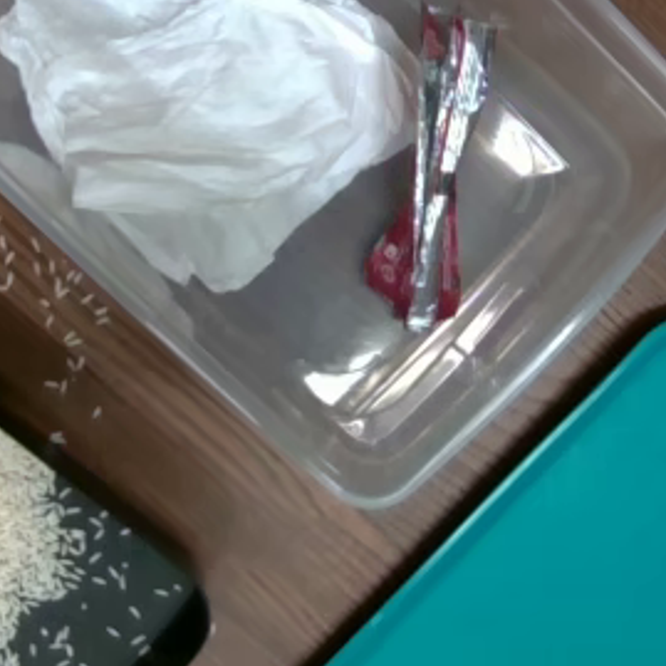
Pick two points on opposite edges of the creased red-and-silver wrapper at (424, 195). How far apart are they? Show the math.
Physical size: about 12.7 cm
Edge pixels: (407, 326), (450, 12)
Size in pixels = sqrt((450 - 407)^2 + (326 - 12)^2) = 317 px
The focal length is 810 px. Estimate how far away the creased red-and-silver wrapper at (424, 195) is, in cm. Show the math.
Distance from the camera = focal length * physical size / size in pixels = 810 * 12.7 / 317 = 32.5 cm
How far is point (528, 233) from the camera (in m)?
0.374
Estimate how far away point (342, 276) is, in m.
0.368
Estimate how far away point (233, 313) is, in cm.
36.5
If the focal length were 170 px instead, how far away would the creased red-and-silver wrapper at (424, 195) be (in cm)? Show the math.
Distance from the camera = focal length * physical size / size in pixels = 170 * 12.7 / 317 = 6.8 cm
